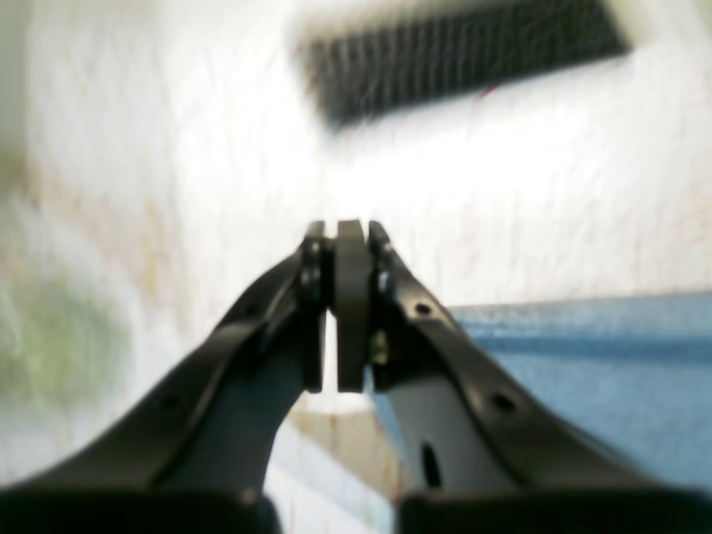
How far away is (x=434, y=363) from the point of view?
0.248 ft

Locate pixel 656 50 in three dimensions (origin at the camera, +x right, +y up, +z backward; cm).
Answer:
(37.2, 26.8, -51.0)

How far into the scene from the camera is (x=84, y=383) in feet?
1.026

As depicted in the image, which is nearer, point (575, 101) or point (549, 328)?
point (549, 328)

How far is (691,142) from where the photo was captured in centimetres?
46.7

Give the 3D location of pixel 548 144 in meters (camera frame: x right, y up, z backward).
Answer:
(0.212, 0.135, -0.453)

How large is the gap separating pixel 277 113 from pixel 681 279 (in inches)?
17.52

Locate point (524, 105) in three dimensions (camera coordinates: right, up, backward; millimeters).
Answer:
(192, 184, -468)

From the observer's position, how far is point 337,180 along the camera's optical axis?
413 millimetres

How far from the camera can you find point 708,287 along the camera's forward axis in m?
0.405

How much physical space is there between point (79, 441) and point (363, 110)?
409 millimetres

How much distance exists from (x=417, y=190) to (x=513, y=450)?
0.381 metres

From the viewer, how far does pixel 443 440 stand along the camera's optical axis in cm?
7.3

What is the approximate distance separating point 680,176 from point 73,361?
0.624m

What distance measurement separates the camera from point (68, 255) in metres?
0.351

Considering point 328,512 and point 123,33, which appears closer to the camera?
point 328,512

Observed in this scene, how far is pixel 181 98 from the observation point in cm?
42.1

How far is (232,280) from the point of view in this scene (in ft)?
1.209

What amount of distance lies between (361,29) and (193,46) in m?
0.195

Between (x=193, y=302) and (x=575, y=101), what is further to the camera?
(x=575, y=101)

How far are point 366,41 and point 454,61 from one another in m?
0.107
